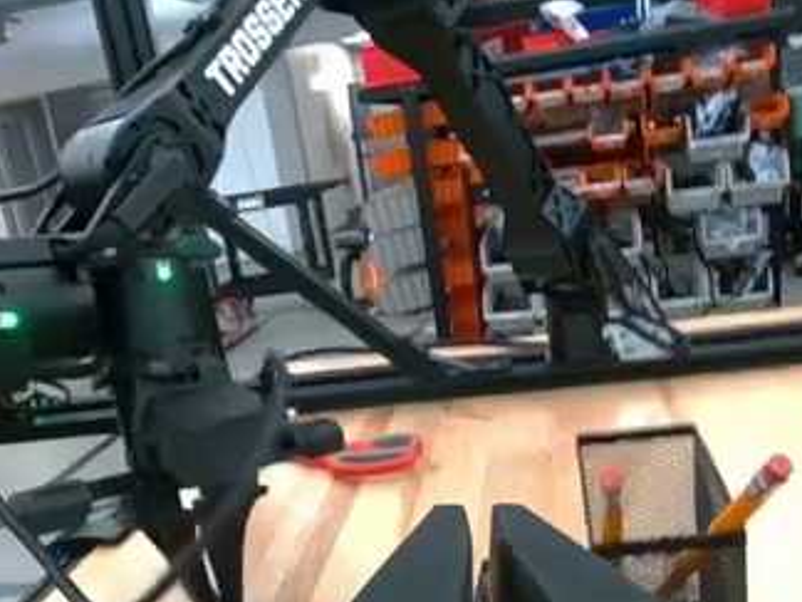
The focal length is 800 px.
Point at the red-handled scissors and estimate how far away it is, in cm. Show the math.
Pixel: (379, 457)
Endpoints: (321, 465), (421, 448)
Size in pixels = sqrt((421 - 321)^2 + (465 - 448)^2) = 101 px
True size ≈ 7.9 cm
Depth = focal length * true size / size in pixels = 800 * 7.9 / 101 = 62.6 cm
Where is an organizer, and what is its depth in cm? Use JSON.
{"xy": [676, 494], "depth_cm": 34.8}
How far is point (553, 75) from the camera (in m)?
2.178
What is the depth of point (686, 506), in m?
0.346
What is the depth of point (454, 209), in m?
2.470
